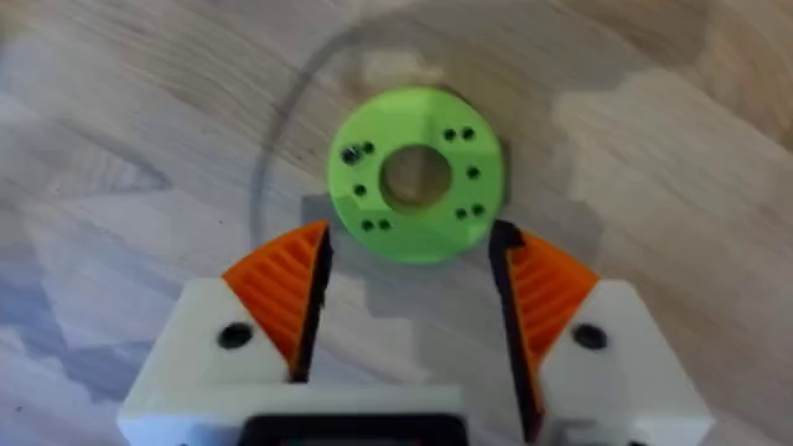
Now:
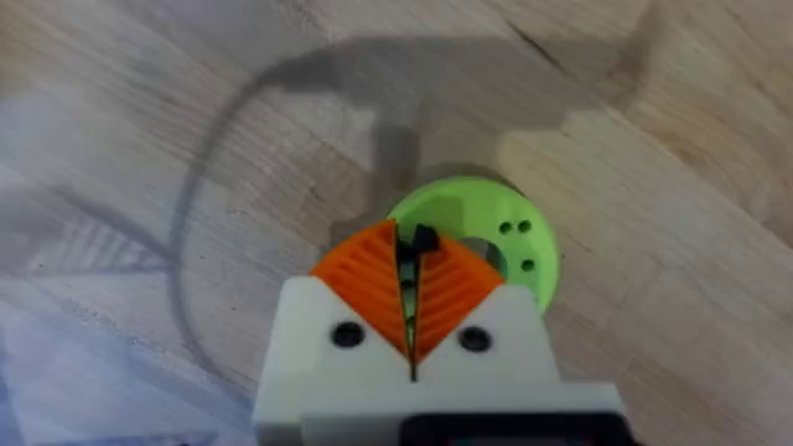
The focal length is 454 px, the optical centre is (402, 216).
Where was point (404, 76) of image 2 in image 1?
out of view
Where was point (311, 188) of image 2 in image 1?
[271, 103]
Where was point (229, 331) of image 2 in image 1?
[219, 242]
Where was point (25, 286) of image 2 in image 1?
[49, 209]
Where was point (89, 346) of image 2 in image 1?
[106, 259]
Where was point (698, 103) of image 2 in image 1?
out of view
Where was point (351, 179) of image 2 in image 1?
[308, 92]
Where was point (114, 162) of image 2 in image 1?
[103, 93]
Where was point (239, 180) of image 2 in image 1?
[209, 101]
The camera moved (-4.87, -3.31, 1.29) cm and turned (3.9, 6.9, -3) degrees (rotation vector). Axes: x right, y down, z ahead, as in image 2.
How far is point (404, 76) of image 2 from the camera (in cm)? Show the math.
Same point in image 1: out of view, so can't triangulate
Estimated depth ≈ 20.4 cm
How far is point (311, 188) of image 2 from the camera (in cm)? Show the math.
Same point in image 1: (271, 103)
Lens distortion: small
Without the rotation = (271, 103) rotated by (-3.9, -6.9, 3) degrees = (217, 123)
Disparity in x = 217 - 311 = -94 px
Pixels from centre = 217 - 402 = -185 px
Depth = (focal length * move right - pixels from centre * move ahead) / disparity = (454 * (-4.87) - (-185) * 1.29) / (-94) = (-2210.98 - (-238.65)) / (-94) = -1972.33 / (-94) = 21.0 cm
